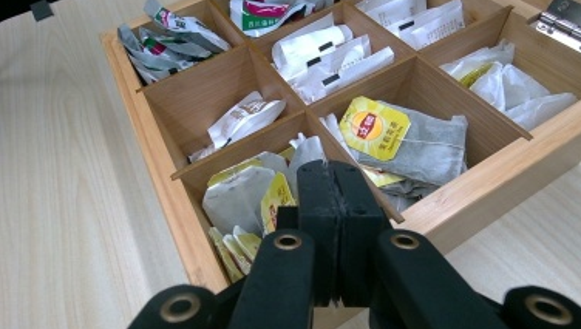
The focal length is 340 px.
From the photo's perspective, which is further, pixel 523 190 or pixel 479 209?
pixel 523 190

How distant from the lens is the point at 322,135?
15.8 cm

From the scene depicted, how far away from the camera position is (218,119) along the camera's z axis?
233 millimetres

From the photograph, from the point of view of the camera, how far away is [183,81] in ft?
0.653

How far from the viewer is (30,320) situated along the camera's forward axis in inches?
7.89

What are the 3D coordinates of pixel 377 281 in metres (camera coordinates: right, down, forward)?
(0.019, 0.026, 0.073)

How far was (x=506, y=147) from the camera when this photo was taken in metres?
0.139

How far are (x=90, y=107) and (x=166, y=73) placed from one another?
14.6 cm

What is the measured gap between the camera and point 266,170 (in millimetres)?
167

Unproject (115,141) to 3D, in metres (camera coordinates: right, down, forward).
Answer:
(-0.144, -0.019, 0.277)

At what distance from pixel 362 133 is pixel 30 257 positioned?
23.0 centimetres

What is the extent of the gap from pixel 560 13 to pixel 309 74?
5.56 inches

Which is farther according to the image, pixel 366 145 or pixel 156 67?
pixel 156 67

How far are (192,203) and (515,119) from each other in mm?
156

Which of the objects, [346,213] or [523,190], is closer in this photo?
[346,213]

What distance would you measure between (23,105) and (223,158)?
0.278 m

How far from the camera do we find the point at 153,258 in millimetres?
213

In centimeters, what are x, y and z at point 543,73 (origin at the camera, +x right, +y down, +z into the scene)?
(14.6, -5.3, 19.0)

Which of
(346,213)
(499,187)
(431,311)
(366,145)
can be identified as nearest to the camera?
(431,311)

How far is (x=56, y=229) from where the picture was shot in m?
0.235

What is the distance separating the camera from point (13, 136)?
29.6 cm

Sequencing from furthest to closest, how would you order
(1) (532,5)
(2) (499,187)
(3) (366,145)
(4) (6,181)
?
1. (4) (6,181)
2. (1) (532,5)
3. (3) (366,145)
4. (2) (499,187)

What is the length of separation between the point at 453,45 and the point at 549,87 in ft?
0.203
